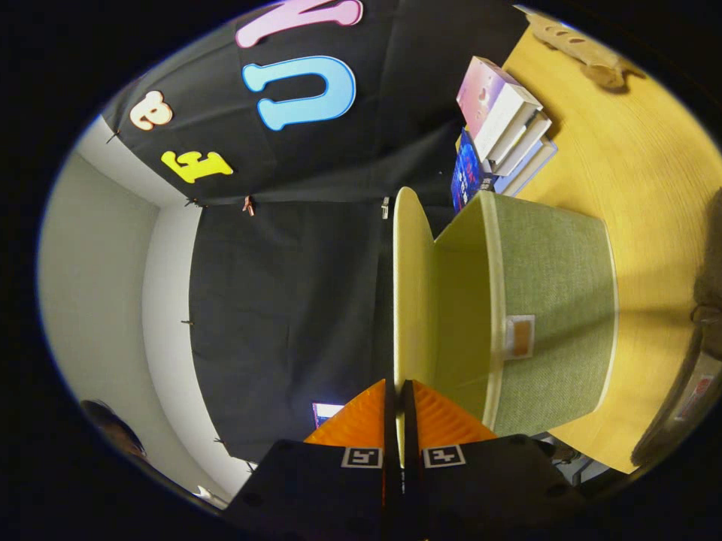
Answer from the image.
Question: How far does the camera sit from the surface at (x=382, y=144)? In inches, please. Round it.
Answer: 32

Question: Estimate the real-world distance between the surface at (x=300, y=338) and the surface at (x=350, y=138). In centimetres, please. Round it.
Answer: 96

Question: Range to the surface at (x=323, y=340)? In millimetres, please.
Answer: 1042

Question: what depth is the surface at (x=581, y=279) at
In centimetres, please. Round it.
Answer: 17

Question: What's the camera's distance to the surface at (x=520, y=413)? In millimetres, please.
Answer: 141

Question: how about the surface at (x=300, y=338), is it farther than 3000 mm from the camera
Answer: no

